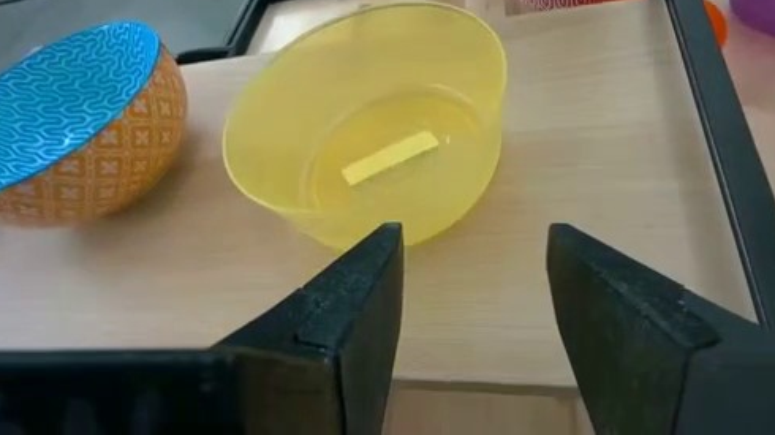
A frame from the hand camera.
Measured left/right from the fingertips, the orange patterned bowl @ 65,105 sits 8.3 inches left.
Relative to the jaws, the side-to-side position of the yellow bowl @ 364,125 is 1.7 inches left.
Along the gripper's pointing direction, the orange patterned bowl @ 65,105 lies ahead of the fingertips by 6.9 inches.
